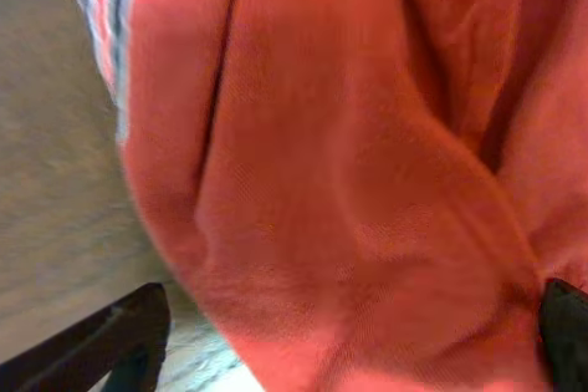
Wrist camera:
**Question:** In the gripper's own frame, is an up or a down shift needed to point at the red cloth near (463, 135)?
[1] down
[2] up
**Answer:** 2

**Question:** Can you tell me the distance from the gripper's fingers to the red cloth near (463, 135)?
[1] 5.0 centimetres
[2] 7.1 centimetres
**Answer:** 1

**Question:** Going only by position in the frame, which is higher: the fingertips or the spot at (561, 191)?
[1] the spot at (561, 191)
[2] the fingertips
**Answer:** 1

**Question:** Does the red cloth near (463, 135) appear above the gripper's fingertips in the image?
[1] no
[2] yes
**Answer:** 2

